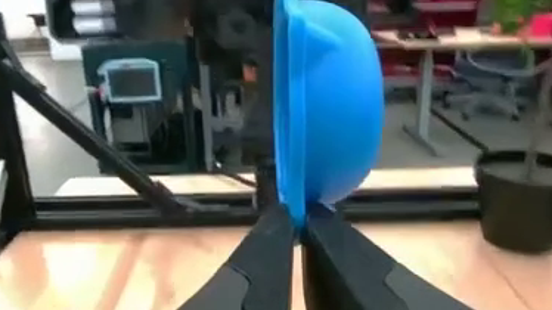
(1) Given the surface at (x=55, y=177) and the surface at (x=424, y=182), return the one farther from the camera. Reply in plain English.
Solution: The surface at (x=55, y=177), it's more distant.
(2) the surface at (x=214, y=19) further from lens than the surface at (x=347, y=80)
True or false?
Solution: true
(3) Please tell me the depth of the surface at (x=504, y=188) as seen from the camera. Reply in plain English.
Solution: I'd say 55.0cm.
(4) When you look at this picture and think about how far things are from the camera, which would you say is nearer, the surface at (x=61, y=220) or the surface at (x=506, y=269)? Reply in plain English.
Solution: That's the surface at (x=506, y=269).
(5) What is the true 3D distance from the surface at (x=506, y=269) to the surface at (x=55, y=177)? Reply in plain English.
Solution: Around 264.9cm, point to point.
